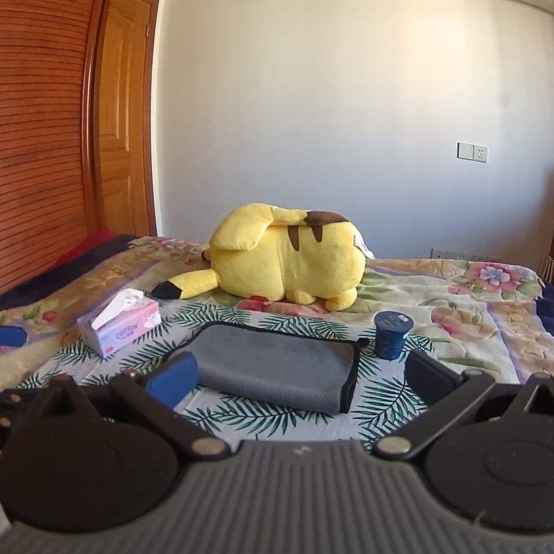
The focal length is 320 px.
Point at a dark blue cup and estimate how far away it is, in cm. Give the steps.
Position in the image: (392, 326)
Opposite edges: (393, 311), (393, 359)
Size in the image = 359 - 311 = 48 px
Physical size ≈ 8.2 cm
Distance from the camera = focal length × physical size / size in the image = 320 × 8.2 / 48 = 54.7 cm
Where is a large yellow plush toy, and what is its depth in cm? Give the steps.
Position in the image: (274, 252)
Opposite edges: (260, 295), (267, 204)
Size in the image = √((267 - 260)² + (295 - 204)²) = 91 px
Physical size ≈ 21.8 cm
Distance from the camera = focal length × physical size / size in the image = 320 × 21.8 / 91 = 76.7 cm
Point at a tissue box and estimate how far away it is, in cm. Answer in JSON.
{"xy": [122, 330], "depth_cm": 49.6}
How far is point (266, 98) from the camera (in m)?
1.515
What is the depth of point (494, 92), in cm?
120.2
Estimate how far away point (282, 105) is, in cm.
151.6
